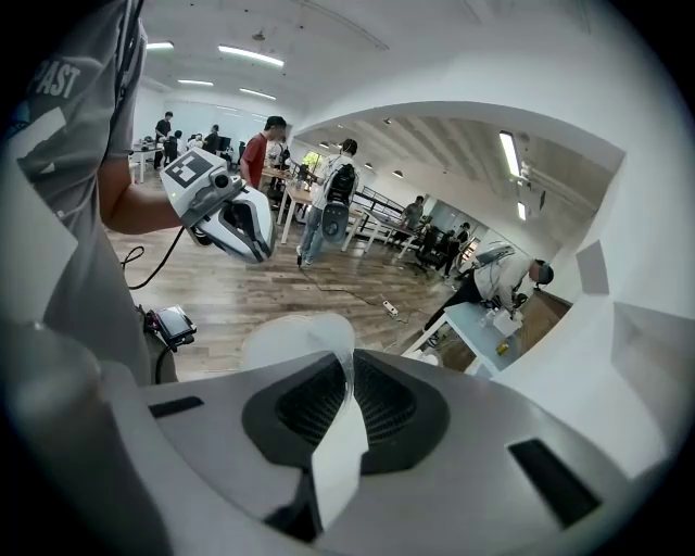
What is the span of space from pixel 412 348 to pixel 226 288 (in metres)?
1.856

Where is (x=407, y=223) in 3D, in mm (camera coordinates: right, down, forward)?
(1284, -1206, 3590)

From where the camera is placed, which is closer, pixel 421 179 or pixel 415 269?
pixel 415 269

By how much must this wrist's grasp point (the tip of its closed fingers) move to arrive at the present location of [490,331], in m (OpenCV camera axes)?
(1.233, 0.446, 1.059)

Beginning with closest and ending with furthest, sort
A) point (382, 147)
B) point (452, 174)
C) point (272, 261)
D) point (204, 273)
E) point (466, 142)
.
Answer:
1. point (204, 273)
2. point (272, 261)
3. point (466, 142)
4. point (452, 174)
5. point (382, 147)

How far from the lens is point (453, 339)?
2119 mm

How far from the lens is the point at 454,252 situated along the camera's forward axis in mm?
3662

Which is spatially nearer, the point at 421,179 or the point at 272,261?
the point at 272,261

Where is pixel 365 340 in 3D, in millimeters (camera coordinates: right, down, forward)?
(135, 648, 1575)

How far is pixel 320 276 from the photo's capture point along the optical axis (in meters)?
2.107

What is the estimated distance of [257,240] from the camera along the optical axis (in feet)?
0.533

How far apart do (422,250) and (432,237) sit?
1.126ft

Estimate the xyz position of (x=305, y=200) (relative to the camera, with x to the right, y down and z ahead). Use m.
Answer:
(-0.617, -1.004, 2.045)

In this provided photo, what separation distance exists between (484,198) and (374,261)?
430.0cm

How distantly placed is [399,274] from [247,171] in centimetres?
283.6

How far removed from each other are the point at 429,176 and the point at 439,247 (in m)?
2.992

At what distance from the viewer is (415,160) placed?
16.285ft

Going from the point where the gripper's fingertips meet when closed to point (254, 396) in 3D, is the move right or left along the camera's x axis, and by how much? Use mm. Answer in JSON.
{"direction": "left", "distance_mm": 28}

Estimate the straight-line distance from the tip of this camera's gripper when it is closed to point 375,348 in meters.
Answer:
1.601

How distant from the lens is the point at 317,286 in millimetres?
1936

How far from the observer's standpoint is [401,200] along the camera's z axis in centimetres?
539.9

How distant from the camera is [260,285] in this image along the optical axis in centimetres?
159.1

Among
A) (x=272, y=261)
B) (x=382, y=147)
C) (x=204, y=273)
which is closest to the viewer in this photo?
(x=204, y=273)

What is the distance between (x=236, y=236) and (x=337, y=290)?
6.132 ft

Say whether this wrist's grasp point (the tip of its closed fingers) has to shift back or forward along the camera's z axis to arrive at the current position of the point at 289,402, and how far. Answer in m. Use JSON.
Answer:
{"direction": "back", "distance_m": 0.056}

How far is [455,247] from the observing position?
360.9 cm
